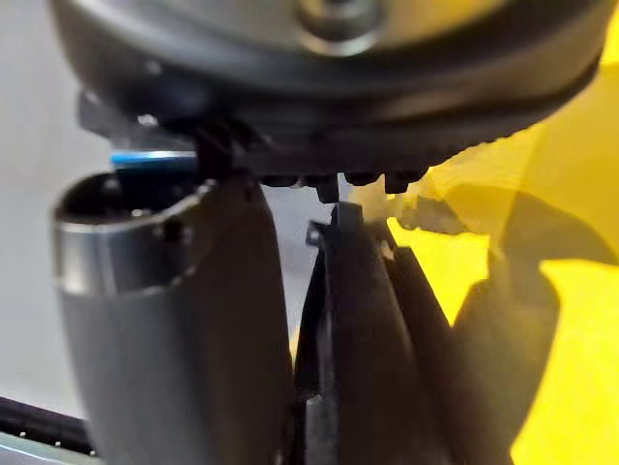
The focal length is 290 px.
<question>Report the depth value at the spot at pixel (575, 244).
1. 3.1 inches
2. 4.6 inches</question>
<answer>1</answer>
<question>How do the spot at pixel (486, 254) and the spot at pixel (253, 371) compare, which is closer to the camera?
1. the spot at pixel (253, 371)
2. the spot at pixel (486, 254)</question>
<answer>1</answer>
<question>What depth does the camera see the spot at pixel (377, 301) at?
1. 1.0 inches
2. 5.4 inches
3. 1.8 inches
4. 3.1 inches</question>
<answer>4</answer>
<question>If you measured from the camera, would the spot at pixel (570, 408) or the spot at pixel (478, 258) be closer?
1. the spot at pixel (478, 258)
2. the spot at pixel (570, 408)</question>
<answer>2</answer>
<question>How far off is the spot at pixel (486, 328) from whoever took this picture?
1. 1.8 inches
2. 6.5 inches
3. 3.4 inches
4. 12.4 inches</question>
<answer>3</answer>
